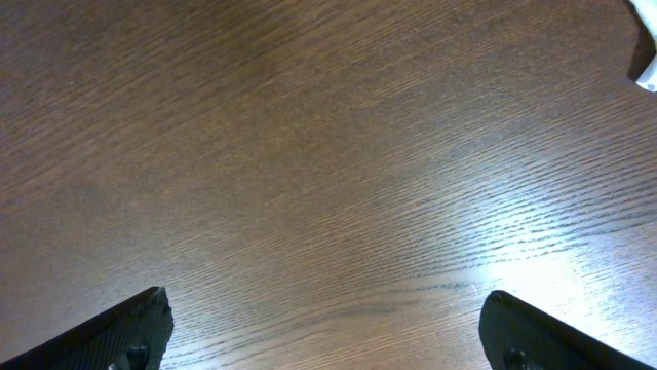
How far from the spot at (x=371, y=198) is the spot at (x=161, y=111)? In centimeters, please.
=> 13.5 cm.
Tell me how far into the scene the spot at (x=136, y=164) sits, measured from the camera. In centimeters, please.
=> 20.6 cm.
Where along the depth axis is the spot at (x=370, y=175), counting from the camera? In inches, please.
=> 7.9 in.
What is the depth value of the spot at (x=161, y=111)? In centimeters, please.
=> 19.4 cm.
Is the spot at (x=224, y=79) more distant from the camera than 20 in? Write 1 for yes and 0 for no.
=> 0
